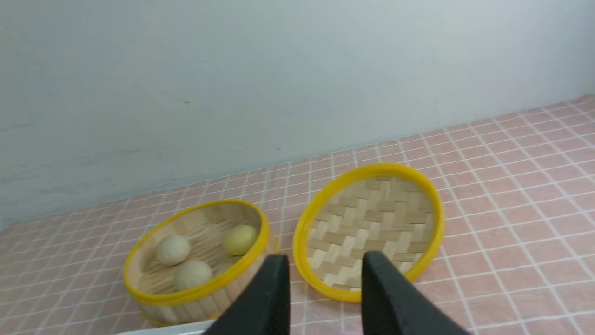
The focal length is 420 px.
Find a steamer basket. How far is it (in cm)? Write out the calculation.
Pixel: (374, 212)
Opposite edges: (296, 259), (440, 202)
Size in pixels = sqrt((440 - 296)^2 + (259 - 202)^2) = 155 px
Physical size ≈ 22.0 cm
Depth = focal length * physical size / size in pixels = 420 * 22.0 / 155 = 59.6 cm
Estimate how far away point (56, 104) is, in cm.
90.6
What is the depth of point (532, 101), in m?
0.848
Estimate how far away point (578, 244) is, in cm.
51.8
